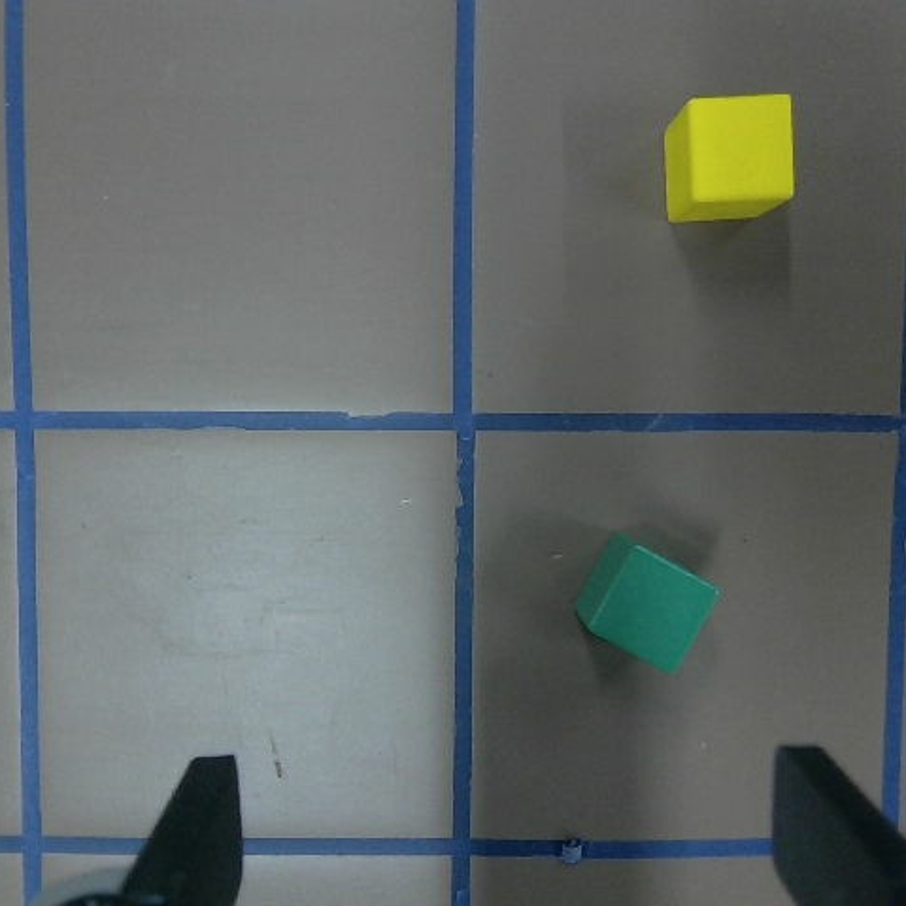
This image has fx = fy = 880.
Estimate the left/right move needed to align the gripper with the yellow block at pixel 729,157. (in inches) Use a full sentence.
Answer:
The horizontal offset in the image from the tool tip to the yellow block at pixel 729,157 is 5.0 in right.
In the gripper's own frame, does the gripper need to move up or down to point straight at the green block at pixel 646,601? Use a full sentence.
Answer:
For pointing at the green block at pixel 646,601, the required vertical shift in the gripper's frame is down.
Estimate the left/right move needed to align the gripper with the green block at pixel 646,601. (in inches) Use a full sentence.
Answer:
The horizontal offset in the image from the tool tip to the green block at pixel 646,601 is 3.6 in right.
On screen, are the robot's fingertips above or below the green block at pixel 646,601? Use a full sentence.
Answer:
The robot's fingertips appear below the green block at pixel 646,601 in the picture.
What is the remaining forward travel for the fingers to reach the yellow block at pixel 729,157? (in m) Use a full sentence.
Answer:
Projected onto the approach axis, the distance from the fingertips to the yellow block at pixel 729,157 comes to 0.280 m.
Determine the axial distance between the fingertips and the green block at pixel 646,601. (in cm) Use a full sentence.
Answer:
Measured along the approach axis, the fingertips are short of the green block at pixel 646,601 by 26.6 cm.
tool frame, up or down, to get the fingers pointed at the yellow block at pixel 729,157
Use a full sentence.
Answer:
For pointing at the yellow block at pixel 729,157, the required vertical shift in the gripper's own frame is up.
